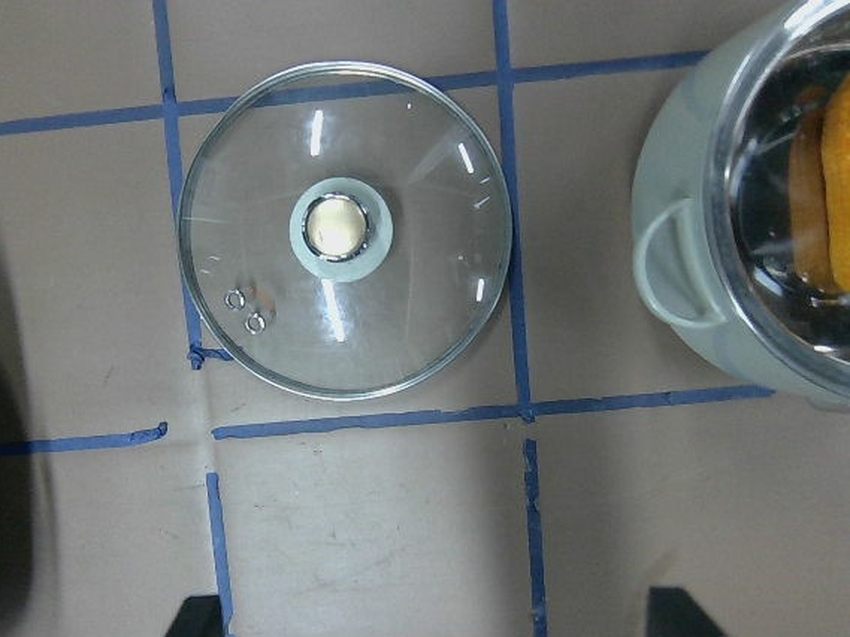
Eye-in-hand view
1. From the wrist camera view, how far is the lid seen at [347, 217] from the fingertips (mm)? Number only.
316
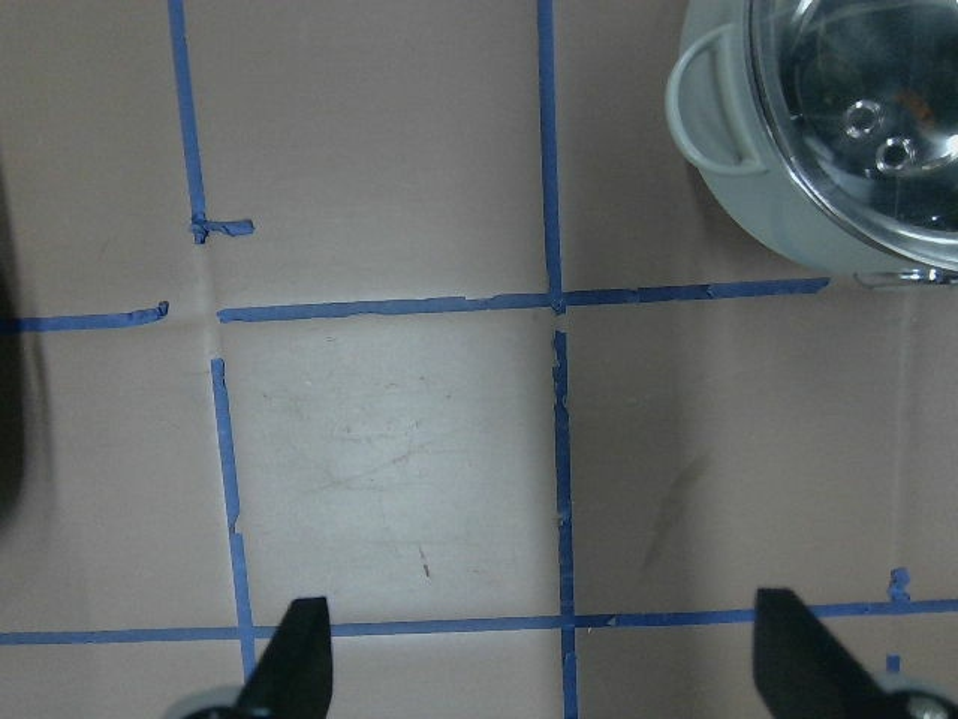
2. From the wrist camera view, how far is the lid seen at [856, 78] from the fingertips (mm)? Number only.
380
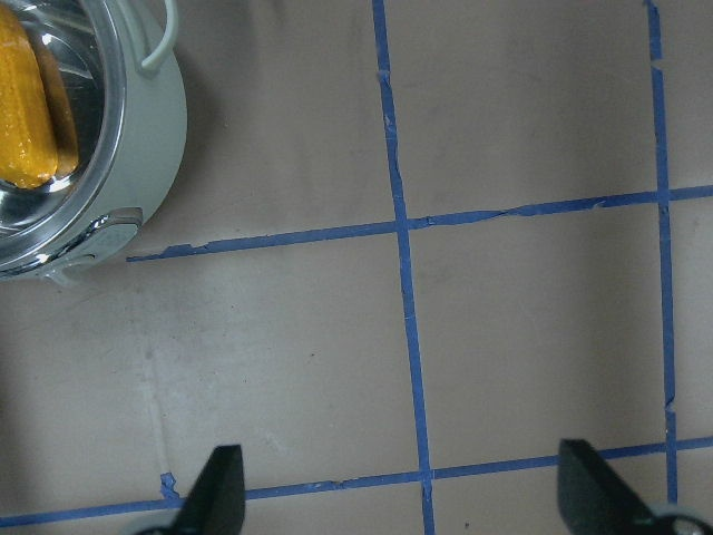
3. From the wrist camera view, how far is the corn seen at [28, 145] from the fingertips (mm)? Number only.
356
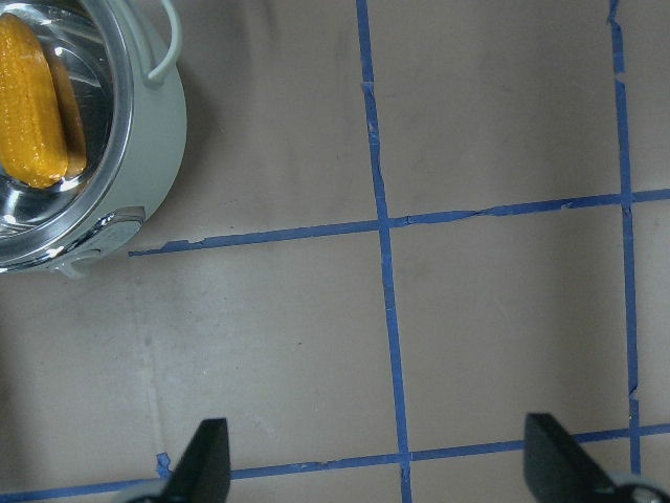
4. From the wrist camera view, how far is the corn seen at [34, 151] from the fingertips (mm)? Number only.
356
